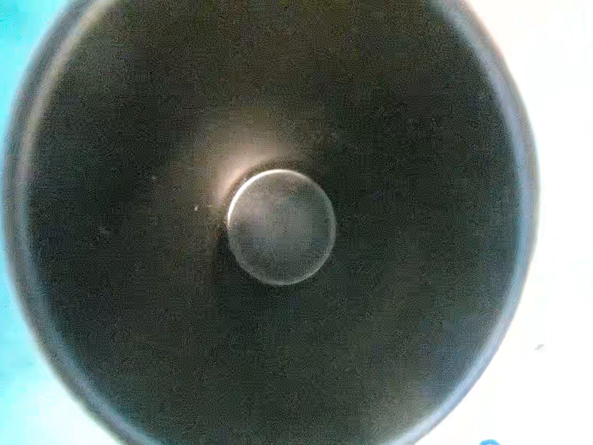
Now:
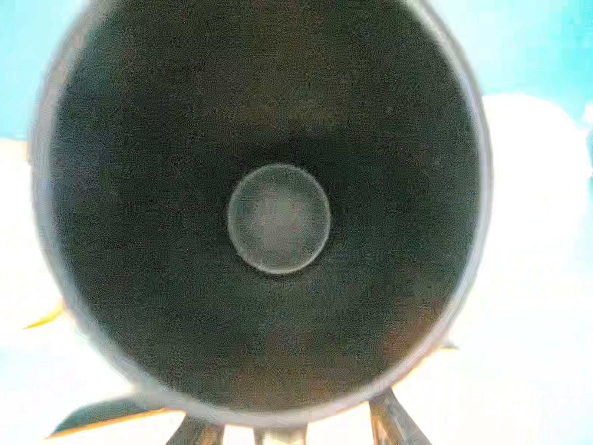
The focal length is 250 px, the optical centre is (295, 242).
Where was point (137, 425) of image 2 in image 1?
out of view
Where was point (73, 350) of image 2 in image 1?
out of view
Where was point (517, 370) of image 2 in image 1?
out of view
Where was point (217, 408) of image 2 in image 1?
moved
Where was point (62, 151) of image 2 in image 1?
moved
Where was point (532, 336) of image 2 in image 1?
out of view
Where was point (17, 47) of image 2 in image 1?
out of view
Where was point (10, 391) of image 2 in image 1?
out of view
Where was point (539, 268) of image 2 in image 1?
out of view
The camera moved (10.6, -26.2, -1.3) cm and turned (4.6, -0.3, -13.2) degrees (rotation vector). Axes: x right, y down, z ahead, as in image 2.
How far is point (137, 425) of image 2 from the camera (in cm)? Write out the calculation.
Same point in image 1: out of view, so can't triangulate
Depth by eye ≈ 15.5 cm
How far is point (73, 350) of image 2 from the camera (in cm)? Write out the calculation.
Same point in image 1: out of view, so can't triangulate
Depth by eye ≈ 15.3 cm
